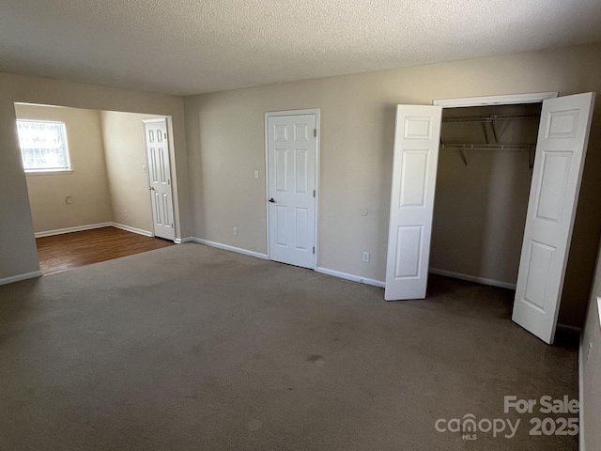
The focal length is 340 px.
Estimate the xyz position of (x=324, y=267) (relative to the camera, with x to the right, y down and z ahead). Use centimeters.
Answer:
(32, 56, 456)

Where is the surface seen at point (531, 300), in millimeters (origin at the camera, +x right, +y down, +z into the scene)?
(2017, 650, 2982)

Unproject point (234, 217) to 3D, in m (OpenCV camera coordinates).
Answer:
(-1.05, -0.13, 5.45)

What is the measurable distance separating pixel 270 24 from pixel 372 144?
6.17 ft

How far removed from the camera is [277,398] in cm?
222

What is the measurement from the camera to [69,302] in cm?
365

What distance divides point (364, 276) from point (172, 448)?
9.44 ft

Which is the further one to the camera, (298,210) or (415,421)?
(298,210)

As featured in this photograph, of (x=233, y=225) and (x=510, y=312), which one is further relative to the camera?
(x=233, y=225)

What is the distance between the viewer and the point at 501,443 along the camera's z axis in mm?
1903

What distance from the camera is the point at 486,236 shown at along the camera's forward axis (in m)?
4.11

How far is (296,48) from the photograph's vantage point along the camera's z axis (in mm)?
2953

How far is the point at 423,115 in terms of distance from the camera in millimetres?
3320

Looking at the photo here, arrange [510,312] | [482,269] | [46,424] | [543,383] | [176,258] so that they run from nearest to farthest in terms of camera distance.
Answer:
1. [46,424]
2. [543,383]
3. [510,312]
4. [482,269]
5. [176,258]

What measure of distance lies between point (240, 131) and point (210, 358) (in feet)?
11.2

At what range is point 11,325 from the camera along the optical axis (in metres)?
3.13

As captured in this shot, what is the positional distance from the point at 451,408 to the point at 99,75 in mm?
4758

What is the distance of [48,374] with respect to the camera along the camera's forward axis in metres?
2.45

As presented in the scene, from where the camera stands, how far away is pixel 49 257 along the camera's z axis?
17.1 ft

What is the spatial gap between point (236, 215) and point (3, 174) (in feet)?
9.40

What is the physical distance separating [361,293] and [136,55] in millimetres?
3309

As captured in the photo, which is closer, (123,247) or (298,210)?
(298,210)

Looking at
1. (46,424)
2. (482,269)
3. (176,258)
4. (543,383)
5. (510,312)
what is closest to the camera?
(46,424)
